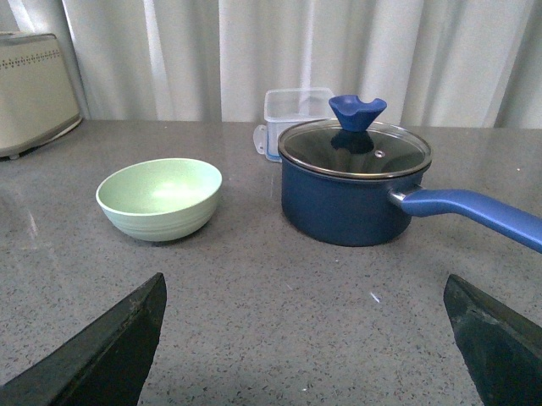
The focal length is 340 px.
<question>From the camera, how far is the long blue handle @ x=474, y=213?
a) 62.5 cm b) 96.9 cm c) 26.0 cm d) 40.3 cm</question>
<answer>c)</answer>
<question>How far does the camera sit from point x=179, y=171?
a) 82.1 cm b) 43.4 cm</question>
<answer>b)</answer>
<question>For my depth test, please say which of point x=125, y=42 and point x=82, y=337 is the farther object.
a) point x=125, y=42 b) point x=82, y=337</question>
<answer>a)</answer>
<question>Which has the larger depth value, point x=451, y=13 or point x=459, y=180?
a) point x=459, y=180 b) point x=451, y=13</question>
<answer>b)</answer>
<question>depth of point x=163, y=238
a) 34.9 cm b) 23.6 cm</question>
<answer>a)</answer>
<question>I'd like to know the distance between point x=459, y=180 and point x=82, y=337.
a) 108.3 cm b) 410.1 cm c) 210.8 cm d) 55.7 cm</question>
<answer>d)</answer>
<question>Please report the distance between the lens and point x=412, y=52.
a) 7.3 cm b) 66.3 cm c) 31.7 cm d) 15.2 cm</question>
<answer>b)</answer>
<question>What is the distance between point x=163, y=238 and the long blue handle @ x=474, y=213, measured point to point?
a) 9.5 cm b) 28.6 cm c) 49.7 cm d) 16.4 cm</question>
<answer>b)</answer>
